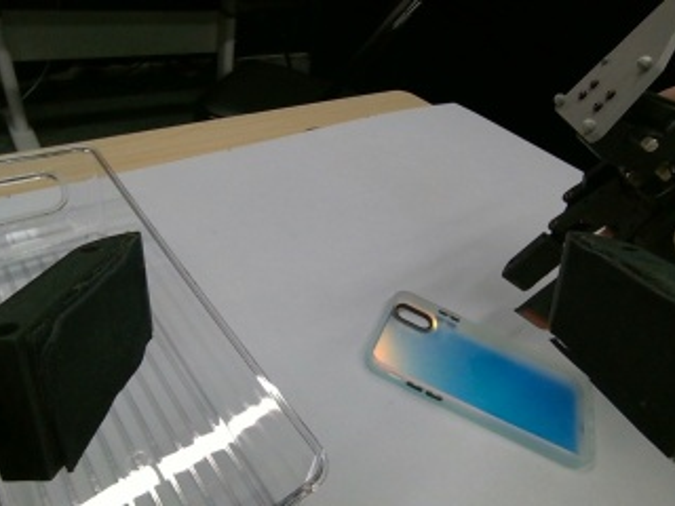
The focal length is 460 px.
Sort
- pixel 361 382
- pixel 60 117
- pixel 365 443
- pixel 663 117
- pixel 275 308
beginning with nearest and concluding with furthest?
pixel 663 117 < pixel 365 443 < pixel 361 382 < pixel 275 308 < pixel 60 117

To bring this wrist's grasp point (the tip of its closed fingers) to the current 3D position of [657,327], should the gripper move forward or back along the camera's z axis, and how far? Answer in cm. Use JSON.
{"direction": "back", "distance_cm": 4.0}

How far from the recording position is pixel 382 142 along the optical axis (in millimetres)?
551

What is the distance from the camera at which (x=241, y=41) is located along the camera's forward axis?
7.164 ft

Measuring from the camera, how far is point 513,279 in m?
0.32

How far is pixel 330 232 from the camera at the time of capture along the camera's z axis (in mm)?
397

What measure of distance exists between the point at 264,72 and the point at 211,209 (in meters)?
0.92

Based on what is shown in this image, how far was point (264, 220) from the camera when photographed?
39.2 cm

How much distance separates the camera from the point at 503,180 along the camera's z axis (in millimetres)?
540

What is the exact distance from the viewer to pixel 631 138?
0.22m

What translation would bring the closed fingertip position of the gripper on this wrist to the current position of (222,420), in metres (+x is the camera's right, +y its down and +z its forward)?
(-0.070, 0.091, 0.138)

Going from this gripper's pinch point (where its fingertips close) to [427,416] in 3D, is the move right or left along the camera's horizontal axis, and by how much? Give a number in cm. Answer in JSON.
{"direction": "right", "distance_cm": 4.8}

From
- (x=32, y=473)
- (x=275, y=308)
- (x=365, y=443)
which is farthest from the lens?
(x=275, y=308)

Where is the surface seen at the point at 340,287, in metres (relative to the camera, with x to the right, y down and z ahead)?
(0.002, 0.026, 0.349)

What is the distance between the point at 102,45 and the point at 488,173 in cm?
147.5

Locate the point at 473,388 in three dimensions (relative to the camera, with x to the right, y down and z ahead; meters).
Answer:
(0.089, 0.089, 0.303)

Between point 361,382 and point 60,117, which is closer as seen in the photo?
point 361,382

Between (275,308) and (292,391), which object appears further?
(275,308)

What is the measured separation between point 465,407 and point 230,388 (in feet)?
0.48

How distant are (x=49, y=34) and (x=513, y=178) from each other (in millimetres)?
1496

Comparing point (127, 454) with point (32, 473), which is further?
point (127, 454)

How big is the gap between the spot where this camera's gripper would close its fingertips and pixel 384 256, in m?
0.28

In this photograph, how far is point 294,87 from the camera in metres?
1.13

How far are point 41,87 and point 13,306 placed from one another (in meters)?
2.16

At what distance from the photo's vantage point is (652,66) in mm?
207

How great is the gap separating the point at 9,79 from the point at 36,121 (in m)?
0.25

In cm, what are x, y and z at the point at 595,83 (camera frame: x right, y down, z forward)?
(13.1, -8.6, 23.6)
